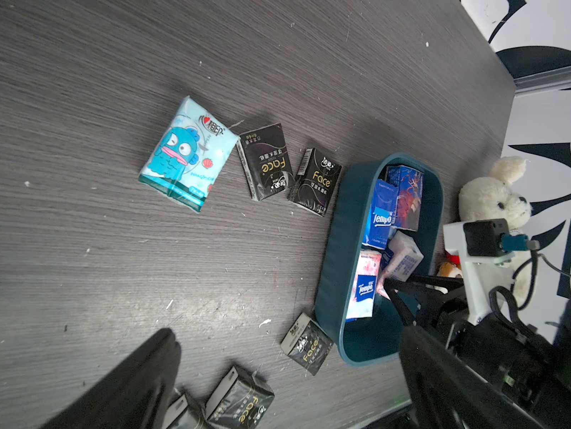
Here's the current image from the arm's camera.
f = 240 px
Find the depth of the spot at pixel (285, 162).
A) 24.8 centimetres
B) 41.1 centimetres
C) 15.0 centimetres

A)

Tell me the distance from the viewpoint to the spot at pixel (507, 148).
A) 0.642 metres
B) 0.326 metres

A)

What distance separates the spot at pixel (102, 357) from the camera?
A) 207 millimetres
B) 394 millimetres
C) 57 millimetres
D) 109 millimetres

A)

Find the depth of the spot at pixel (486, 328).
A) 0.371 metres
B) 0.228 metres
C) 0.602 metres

B)

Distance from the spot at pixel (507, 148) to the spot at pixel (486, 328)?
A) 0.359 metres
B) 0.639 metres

B)

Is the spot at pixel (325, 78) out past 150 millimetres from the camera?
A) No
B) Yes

B)

